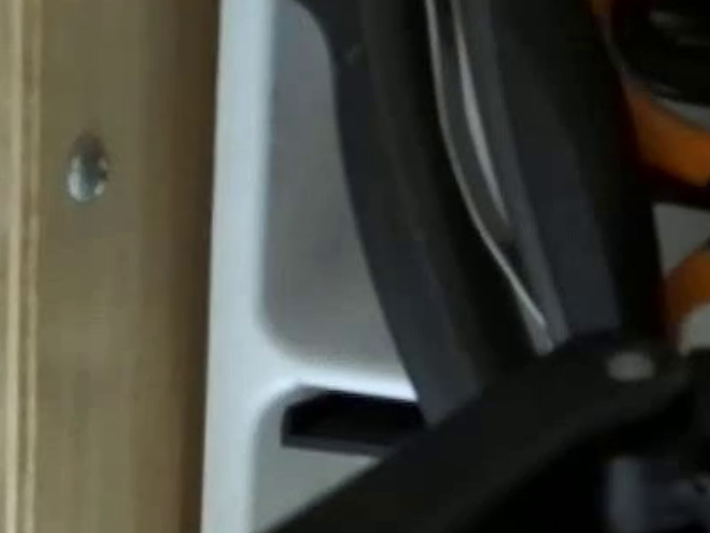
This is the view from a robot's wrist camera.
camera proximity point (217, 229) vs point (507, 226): point (507, 226)
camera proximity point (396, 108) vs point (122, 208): point (396, 108)
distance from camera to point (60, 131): 7 in
